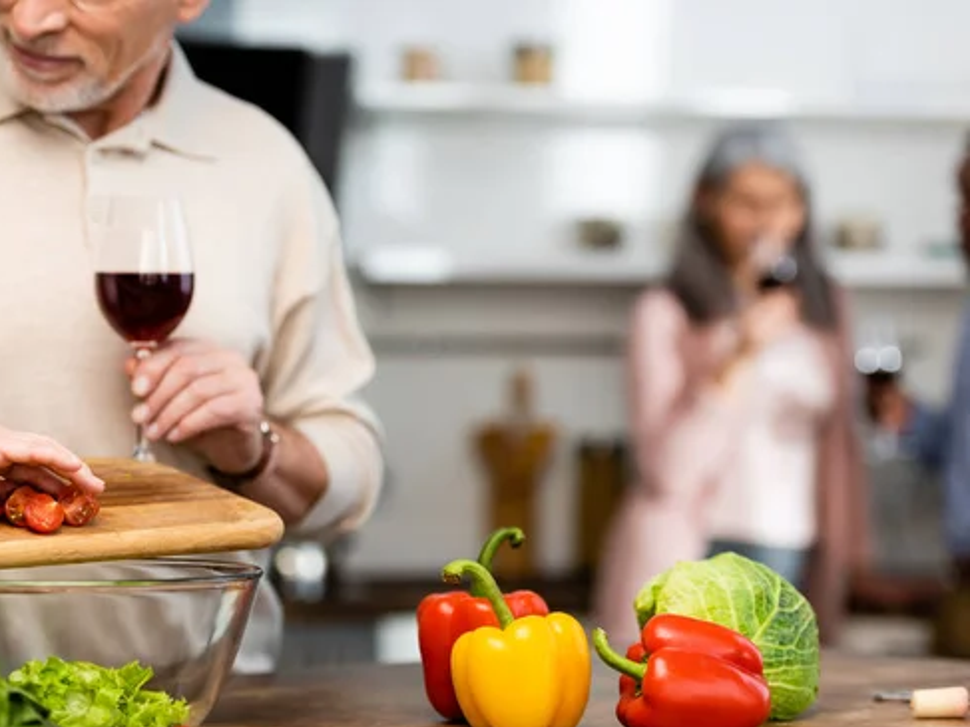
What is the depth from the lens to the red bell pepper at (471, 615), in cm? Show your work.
Edges: (516, 527), (449, 721)
Physical size across the view ≈ 15.1 cm
Size in pixels = √((516 − 449)² + (721 − 527)²) = 205 px
Focal length ≈ 2900 px
Distance from the camera = focal length × physical size / size in pixels = 2900 × 15.1 / 205 = 213.6 cm
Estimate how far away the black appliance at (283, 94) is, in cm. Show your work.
Edges: (185, 55), (350, 56)
Physical size across the view ≈ 26.0 cm
Size in pixels = √((350 − 185)² + (56 − 55)²) = 165 px
Distance from the camera = focal length × physical size / size in pixels = 2900 × 26.0 / 165 = 457.0 cm
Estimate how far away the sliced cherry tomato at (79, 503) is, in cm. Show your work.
Edges: (75, 485), (75, 527)
Physical size across the view ≈ 2.8 cm
Size in pixels = 527 − 485 = 42 px
Distance from the camera = focal length × physical size / size in pixels = 2900 × 2.8 / 42 = 193.3 cm
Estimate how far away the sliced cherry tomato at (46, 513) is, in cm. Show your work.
Edges: (23, 514), (64, 514)
Physical size across the view ≈ 2.8 cm
Size in pixels = 64 − 23 = 41 px
Distance from the camera = focal length × physical size / size in pixels = 2900 × 2.8 / 41 = 198.0 cm
